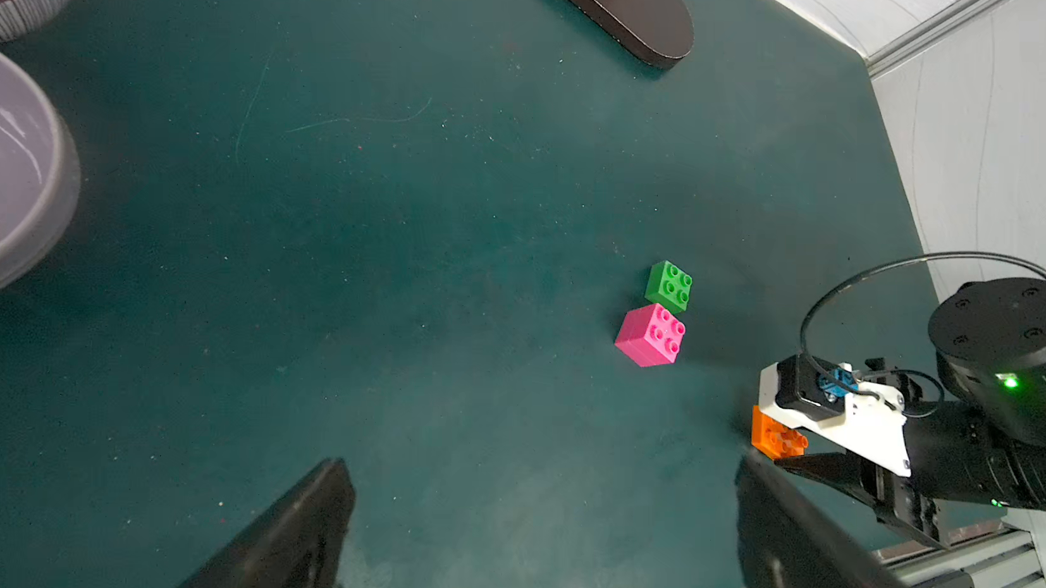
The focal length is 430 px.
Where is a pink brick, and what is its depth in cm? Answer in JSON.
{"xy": [652, 331], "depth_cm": 31.3}
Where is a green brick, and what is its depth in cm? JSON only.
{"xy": [669, 284], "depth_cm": 35.8}
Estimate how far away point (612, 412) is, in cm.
32.0
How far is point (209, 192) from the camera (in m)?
0.242
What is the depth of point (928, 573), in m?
0.430
